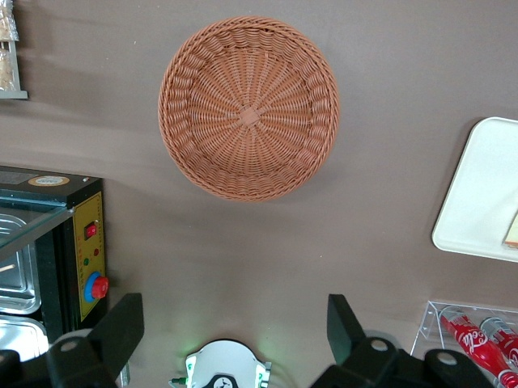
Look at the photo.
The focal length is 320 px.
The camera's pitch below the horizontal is 72°.
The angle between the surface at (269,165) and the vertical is 90°.
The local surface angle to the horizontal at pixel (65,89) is 0°.
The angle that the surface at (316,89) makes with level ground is 56°.
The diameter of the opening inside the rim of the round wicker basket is 10.8 inches.
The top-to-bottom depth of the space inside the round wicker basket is 1.8 inches.
